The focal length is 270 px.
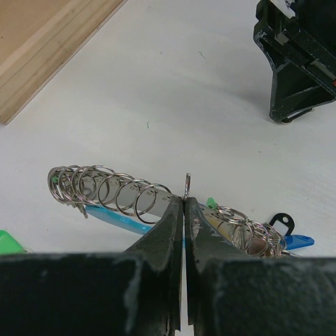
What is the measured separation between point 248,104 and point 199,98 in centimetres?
6.3

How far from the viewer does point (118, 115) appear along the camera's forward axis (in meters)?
0.347

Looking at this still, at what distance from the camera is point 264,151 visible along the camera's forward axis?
0.300 metres

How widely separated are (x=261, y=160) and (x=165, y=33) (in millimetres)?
248

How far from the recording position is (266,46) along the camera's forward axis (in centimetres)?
21.7

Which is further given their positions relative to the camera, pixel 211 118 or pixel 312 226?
pixel 211 118

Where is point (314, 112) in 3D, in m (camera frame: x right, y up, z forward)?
(0.177, 0.067, 0.316)

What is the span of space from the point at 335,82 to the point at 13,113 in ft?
1.204

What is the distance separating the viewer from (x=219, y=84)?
13.83 inches

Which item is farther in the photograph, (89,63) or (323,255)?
(89,63)

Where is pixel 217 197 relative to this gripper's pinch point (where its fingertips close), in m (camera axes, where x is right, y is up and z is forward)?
(0.043, -0.011, 0.134)

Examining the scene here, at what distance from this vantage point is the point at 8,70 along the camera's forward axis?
1.090 feet

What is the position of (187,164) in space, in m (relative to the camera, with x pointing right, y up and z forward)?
(0.022, 0.004, 0.304)

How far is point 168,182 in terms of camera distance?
0.297 meters

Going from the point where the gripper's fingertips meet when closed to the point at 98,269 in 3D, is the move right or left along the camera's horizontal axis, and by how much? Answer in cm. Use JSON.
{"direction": "left", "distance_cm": 1.7}

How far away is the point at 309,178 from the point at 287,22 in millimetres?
159

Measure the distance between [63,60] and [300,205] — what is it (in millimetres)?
363

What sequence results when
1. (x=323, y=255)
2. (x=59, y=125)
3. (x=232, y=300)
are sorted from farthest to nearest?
(x=59, y=125) → (x=323, y=255) → (x=232, y=300)

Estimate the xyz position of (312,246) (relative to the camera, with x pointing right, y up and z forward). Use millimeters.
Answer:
(137, -75, 248)

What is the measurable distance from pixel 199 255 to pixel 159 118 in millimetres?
278

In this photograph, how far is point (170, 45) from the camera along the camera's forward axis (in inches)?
15.55

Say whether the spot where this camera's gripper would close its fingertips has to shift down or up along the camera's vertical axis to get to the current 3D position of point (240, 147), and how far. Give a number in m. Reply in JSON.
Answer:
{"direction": "up", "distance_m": 0.042}

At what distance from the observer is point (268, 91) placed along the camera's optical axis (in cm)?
33.7

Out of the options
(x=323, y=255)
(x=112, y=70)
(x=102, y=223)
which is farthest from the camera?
(x=112, y=70)

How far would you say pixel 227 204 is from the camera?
27.8cm

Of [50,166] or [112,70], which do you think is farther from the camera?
[112,70]

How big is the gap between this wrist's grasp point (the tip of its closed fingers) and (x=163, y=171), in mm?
156
